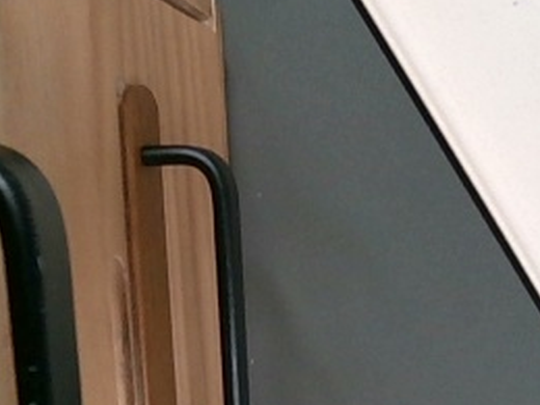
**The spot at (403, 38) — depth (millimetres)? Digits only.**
391

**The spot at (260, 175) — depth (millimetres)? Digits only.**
412

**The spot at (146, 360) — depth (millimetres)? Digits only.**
276

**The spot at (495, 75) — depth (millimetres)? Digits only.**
384

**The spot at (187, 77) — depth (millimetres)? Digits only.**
350

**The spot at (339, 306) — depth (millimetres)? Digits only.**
405

